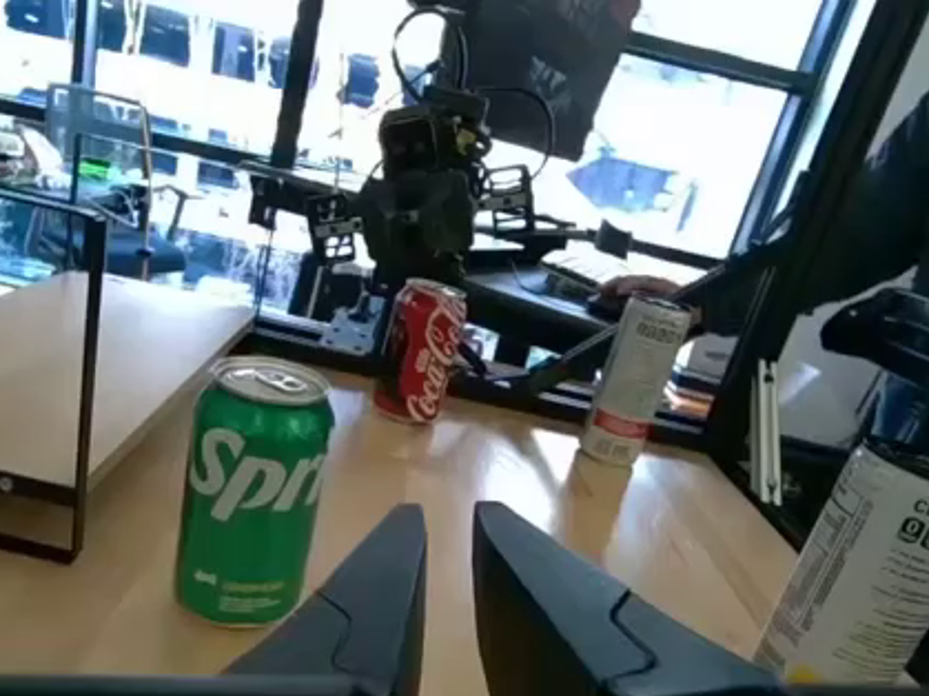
Query: Suppose the frame were flipped horizontally; would the white can near (910, 510) then be leftward of the red can near (431, 309)?
Result: Yes
Query: Making a collage where they overlap and the real depth order is kept, which of the white can near (910, 510) or the red can near (431, 309) goes behind?
Result: The red can
Query: If the arm was aimed at the white can near (910, 510) but stopped at the red can near (431, 309), on which side of its target did it miss, left or right?
Result: Left
